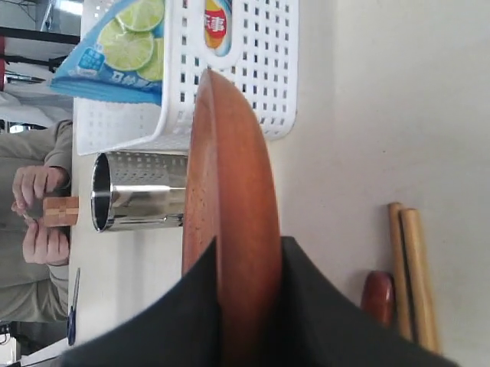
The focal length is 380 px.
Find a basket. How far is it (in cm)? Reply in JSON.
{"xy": [259, 64], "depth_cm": 22.1}
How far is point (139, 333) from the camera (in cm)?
6.3
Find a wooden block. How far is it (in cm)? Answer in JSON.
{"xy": [60, 210], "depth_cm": 77.7}
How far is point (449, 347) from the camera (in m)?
0.154
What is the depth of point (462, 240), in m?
0.152
